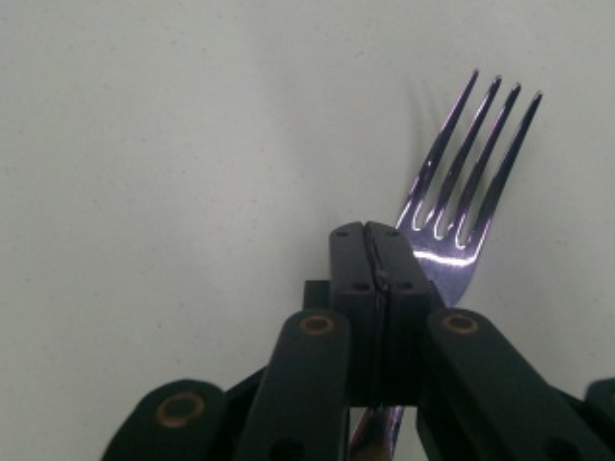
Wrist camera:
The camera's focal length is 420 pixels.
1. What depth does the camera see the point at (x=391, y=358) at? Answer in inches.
3.0 in
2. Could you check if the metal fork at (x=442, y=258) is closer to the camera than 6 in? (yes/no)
Yes
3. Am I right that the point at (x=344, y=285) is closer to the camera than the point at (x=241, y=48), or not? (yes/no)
Yes
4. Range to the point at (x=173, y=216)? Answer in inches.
4.8 in
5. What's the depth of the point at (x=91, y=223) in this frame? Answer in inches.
4.8 in
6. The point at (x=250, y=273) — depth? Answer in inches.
4.7 in
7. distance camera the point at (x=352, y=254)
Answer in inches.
3.4 in
